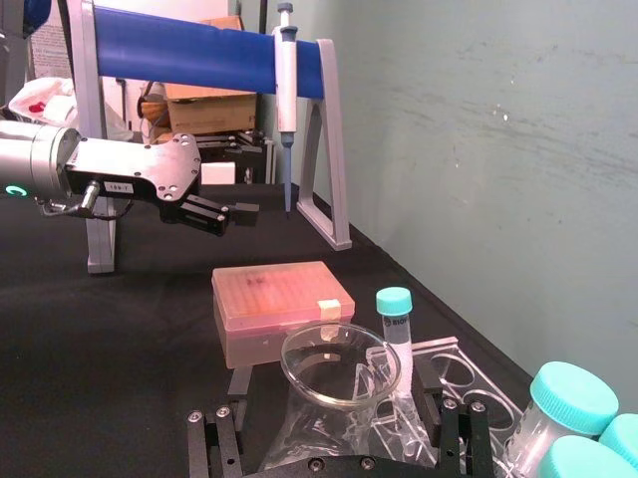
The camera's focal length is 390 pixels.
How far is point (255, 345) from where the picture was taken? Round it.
Close to 0.33 m.
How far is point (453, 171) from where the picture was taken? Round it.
Close to 0.79 m.
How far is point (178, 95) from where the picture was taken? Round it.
Close to 1.48 m.
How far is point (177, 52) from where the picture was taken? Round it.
Close to 0.42 m.
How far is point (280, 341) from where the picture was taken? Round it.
Close to 0.34 m.
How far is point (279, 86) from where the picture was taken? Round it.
Close to 0.46 m.
